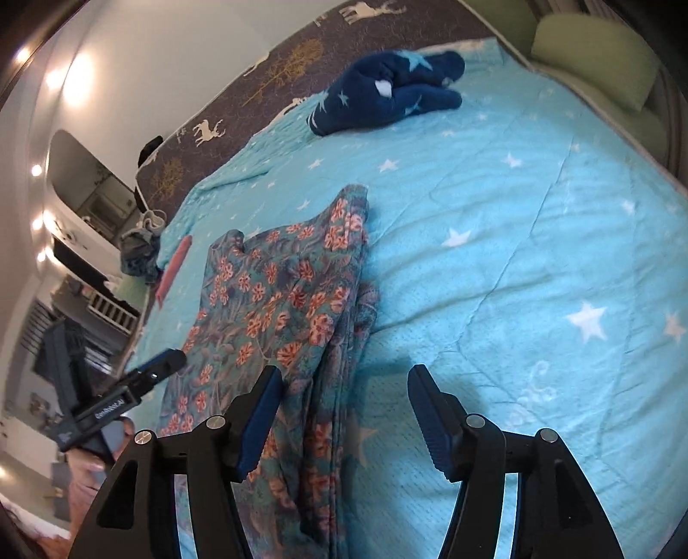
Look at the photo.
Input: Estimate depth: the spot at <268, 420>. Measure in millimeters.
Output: It's roughly 93 mm from the lens.
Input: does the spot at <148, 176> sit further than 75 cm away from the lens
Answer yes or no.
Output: yes
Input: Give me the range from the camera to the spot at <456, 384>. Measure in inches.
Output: Roughly 4.7 in from the viewpoint.
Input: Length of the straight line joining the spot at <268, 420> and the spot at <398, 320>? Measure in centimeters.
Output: Straight line: 9.1 cm.
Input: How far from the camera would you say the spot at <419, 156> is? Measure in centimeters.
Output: It's roughly 25.1 cm from the lens.
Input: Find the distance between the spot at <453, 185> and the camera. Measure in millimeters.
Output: The depth is 202 mm.
